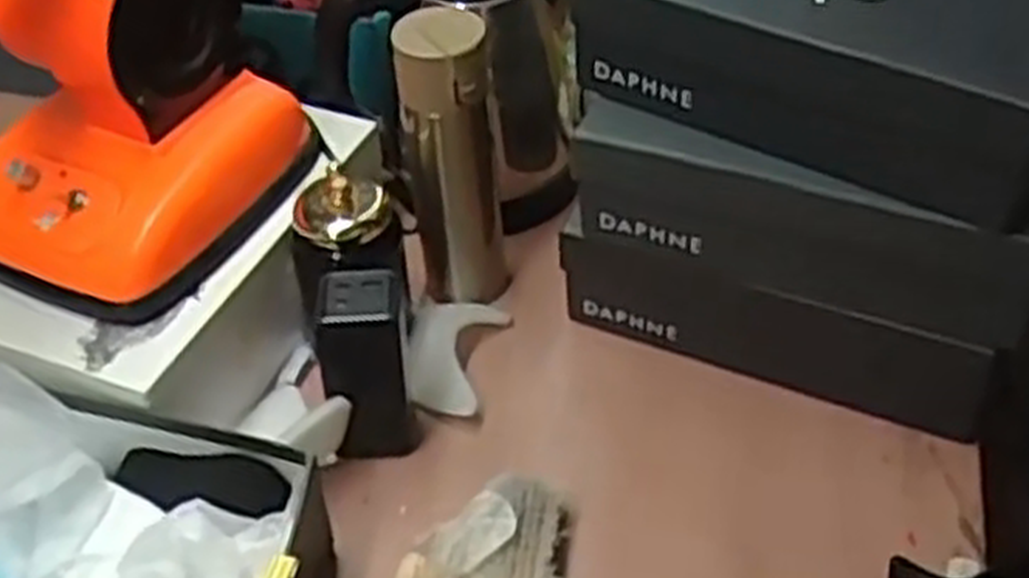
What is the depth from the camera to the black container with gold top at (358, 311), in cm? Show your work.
Edge pixels: (340, 168), (367, 458)
Actual size across the view ≈ 19.8 cm
Apparent size = √((367 − 340)² + (458 − 168)²) = 291 px
Focal length ≈ 1190 px
Depth = focal length × actual size / apparent size = 1190 × 19.8 / 291 = 81.0 cm
